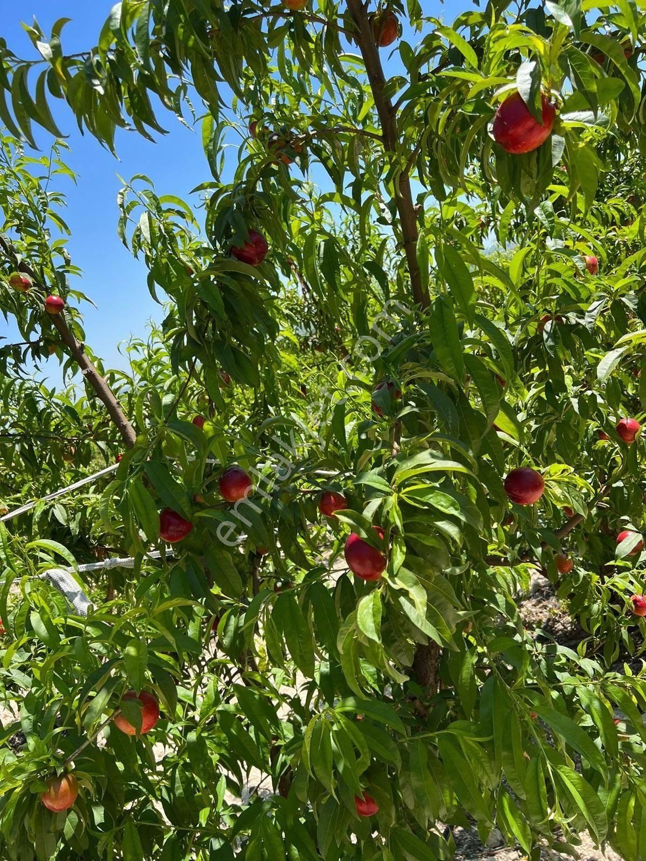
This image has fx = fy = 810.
> Which one's further back, the point at (331, 68) or the point at (282, 617)?
the point at (331, 68)
> Could you check which is nearer to the camera, the green leaf located at (446, 338) or the point at (391, 1)?
the green leaf located at (446, 338)
> If I'm looking through this camera, how far away is the point at (116, 712) in cm? A rough figure will do. Write numbers in words.
one hundred thirty-eight centimetres
